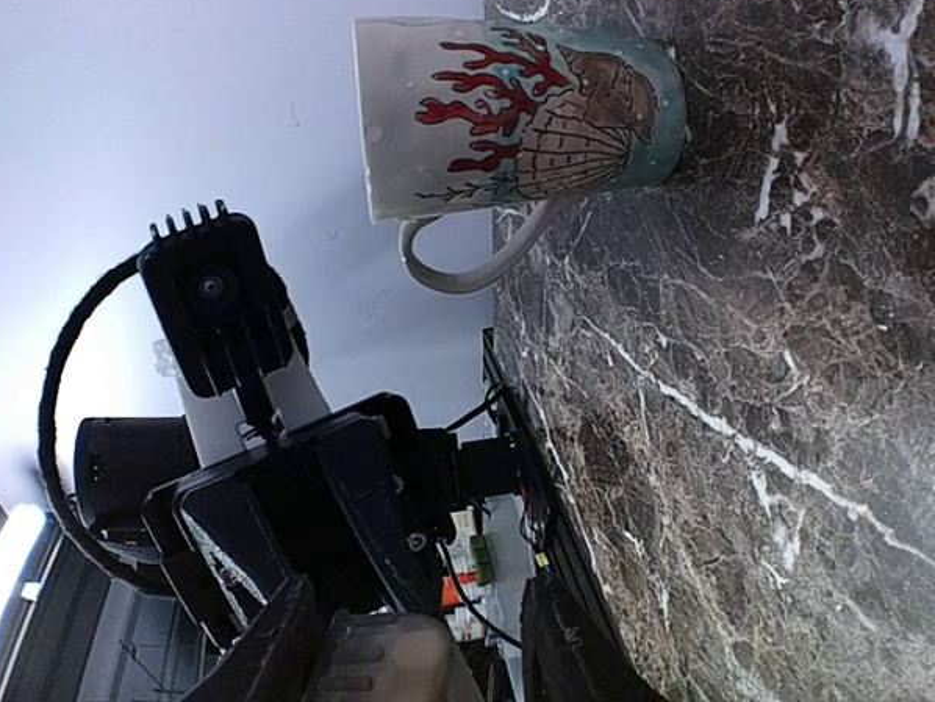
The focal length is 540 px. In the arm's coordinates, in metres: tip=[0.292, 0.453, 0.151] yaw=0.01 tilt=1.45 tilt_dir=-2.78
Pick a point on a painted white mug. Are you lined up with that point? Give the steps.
Painted white mug: at (485, 114)
Going straight down, the gripper lands at: (906, 463)
Offset right in the image ≈ -0.154 m
Offset up in the image ≈ 0.026 m
Image right, in the arm's axes = (cos(yaw), sin(yaw)) = (cos(0.01), sin(0.01)) = (1.000, 0.010)
Image up, in the arm's axes = (-sin(yaw), cos(yaw)) = (-0.010, 1.000)
Move = offset right × image right + offset up × image up = -0.154 × (1.000, 0.010) + 0.026 × (-0.010, 1.000) = (-0.154, 0.024) m
New position = tip + move = (0.292, 0.453) + (-0.154, 0.024) = (0.138, 0.477) m
Distance to move = √((-0.154)² + 0.024²) = 0.156 m
Lined up (within 0.02 m)? 0.156 ≥ 0.02, so no
